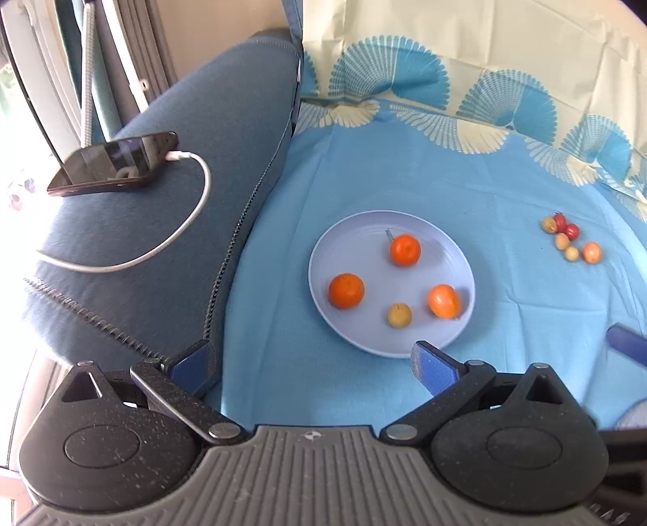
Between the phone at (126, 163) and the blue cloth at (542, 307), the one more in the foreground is the phone.
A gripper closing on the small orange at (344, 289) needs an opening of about 3.8 cm.
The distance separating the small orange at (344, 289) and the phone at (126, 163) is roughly 25.9 cm.
